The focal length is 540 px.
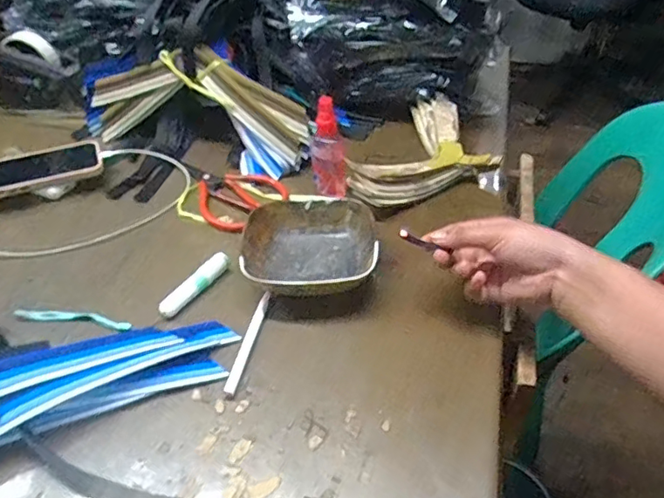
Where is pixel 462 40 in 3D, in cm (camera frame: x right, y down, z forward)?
(16.3, -26.1, 69.0)

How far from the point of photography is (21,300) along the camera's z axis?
524 mm

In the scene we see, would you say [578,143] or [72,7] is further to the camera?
[578,143]

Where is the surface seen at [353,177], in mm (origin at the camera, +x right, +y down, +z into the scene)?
(25, -81, 618)

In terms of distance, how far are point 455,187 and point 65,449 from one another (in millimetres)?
485

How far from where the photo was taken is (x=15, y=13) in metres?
0.89

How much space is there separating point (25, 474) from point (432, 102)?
629mm

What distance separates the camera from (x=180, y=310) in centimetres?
50.9

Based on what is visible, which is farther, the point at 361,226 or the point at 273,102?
the point at 273,102

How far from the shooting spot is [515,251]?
43.3cm

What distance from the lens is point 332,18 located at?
2.281ft

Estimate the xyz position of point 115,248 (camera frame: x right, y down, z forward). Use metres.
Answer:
(-0.237, -0.001, 0.591)

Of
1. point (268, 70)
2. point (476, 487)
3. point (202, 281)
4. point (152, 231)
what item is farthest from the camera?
point (268, 70)

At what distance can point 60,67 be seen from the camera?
32.63 inches

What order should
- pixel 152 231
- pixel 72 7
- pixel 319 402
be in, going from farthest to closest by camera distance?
1. pixel 72 7
2. pixel 152 231
3. pixel 319 402

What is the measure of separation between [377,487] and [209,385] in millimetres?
157

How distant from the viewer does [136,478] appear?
38.2cm

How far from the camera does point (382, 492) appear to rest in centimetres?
36.8

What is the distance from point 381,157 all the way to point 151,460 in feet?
1.57

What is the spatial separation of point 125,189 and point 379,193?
316mm

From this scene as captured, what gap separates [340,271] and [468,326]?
132 millimetres

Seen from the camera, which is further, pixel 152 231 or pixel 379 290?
pixel 152 231

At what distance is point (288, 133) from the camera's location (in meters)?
0.67
